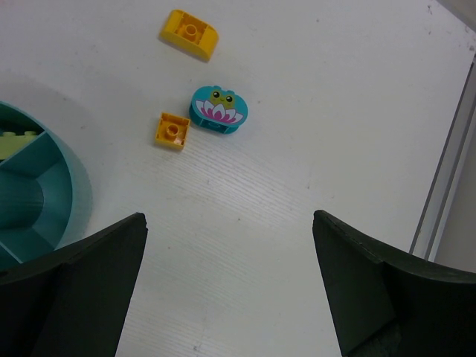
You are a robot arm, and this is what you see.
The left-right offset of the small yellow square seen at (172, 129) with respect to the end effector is 0.067 m to the left.
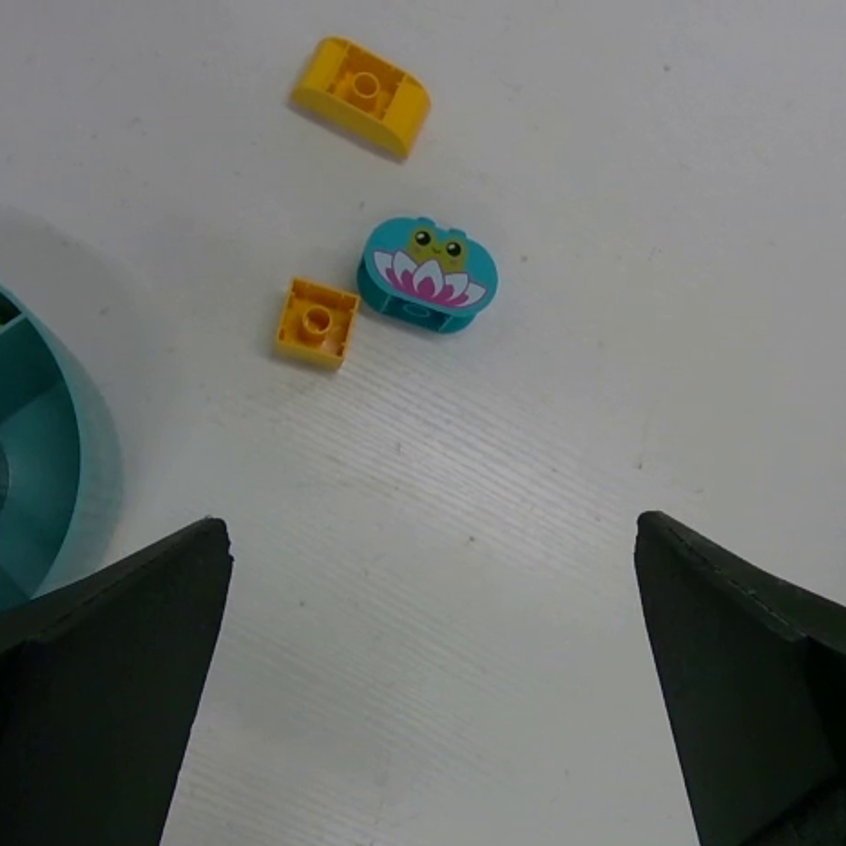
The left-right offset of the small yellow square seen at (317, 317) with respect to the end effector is 0.057 m to the left.
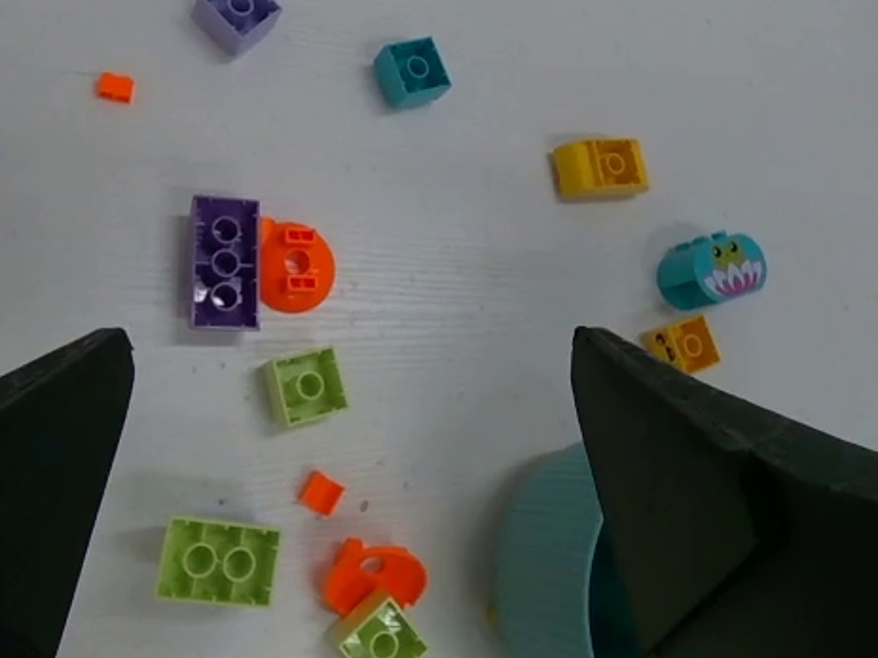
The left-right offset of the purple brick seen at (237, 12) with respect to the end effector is 0.063 m to the left.
